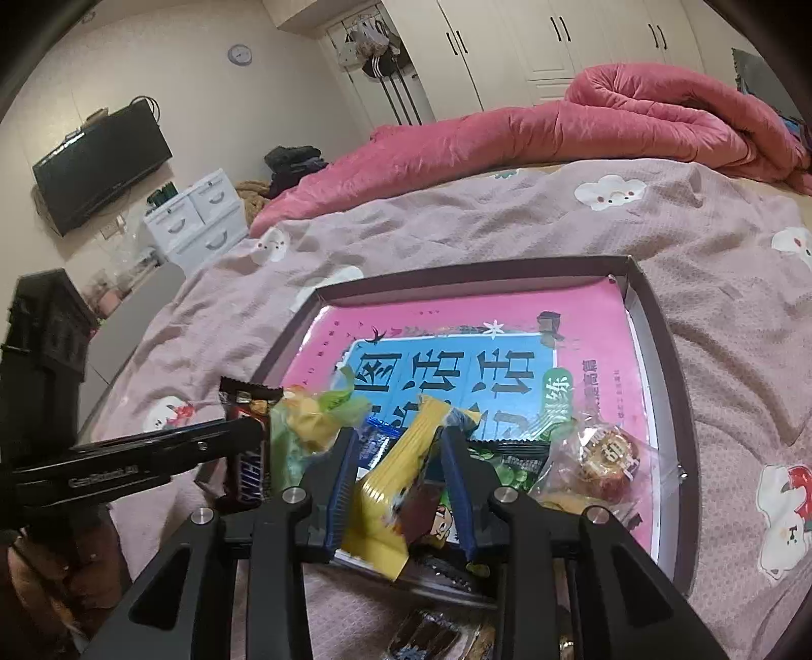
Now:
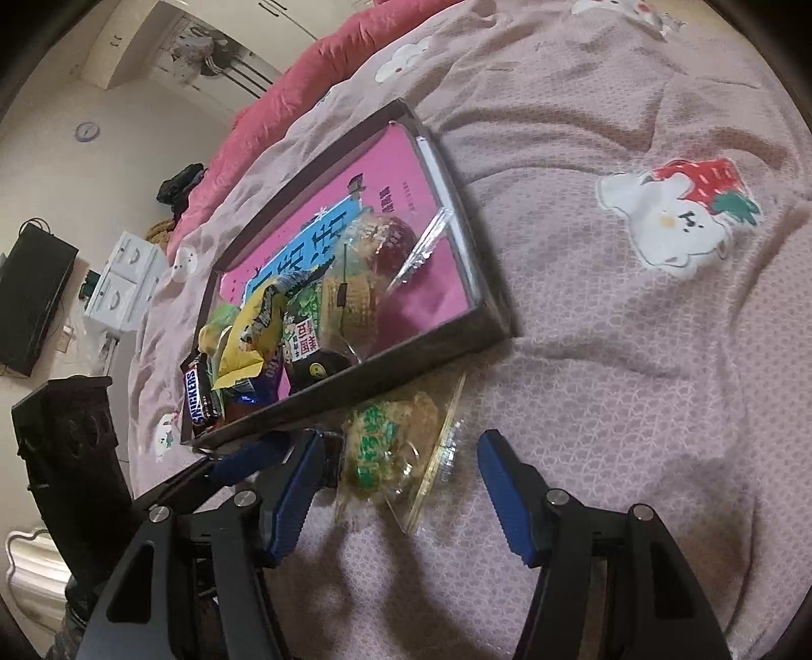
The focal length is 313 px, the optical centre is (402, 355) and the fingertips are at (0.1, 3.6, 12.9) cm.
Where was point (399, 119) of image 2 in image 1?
[618, 277]
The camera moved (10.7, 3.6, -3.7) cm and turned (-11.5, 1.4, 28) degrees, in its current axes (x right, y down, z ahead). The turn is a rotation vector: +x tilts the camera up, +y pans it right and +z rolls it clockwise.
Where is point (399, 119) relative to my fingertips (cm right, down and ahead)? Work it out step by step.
Same point in image 1: (618, 277)
Lens distortion: too large to triangulate
Depth by eye: about 20.9 cm
Right of the camera: about -0.2 cm
Down from the camera: about -20.0 cm
From the fingertips = (right, down, depth) - fingertips = (-0.2, -20.0, 20.9) - (0.1, 3.6, 12.9) = (-0.3, -23.6, 8.0) cm
Would closing now pinch that exact spot? no
